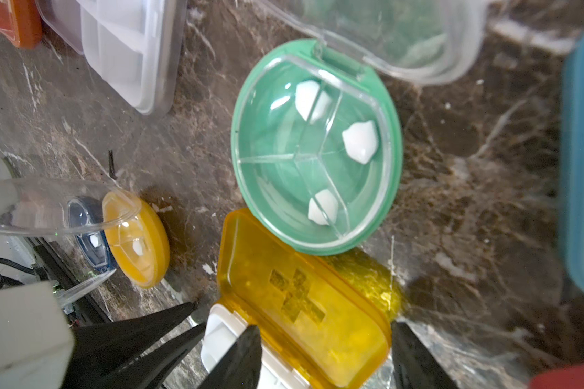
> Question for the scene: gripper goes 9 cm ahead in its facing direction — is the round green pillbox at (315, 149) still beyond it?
No
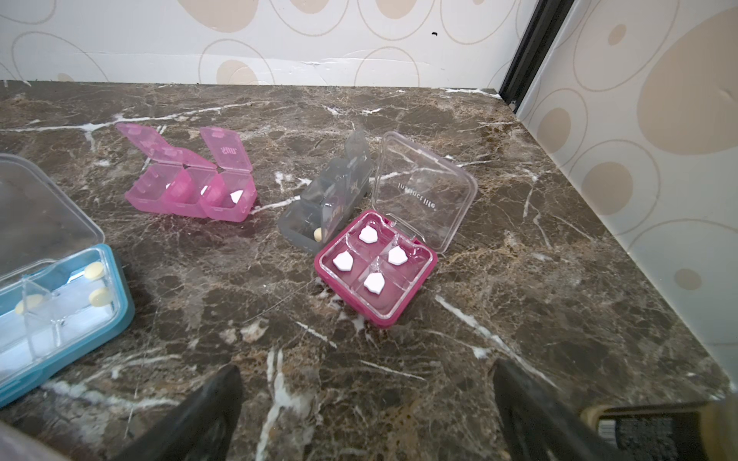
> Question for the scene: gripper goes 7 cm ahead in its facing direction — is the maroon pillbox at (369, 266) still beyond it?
Yes
